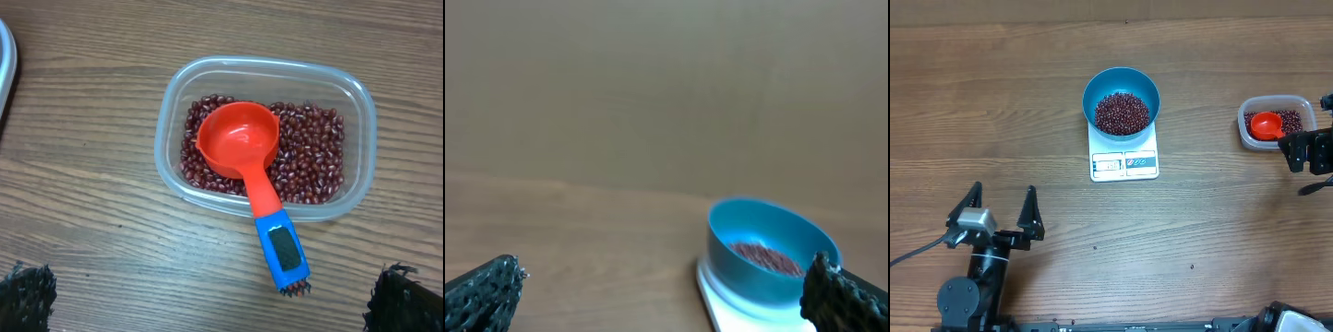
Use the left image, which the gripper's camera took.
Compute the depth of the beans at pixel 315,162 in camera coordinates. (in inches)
It's roughly 10.8 in from the lens.
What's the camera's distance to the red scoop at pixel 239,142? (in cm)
27.9 cm.
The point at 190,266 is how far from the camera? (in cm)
It's about 29.1 cm away.
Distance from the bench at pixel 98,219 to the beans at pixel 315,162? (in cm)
Around 20.2 cm.
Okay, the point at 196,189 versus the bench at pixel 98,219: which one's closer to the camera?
Going with the point at 196,189.
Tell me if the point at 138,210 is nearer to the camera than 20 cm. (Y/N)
N
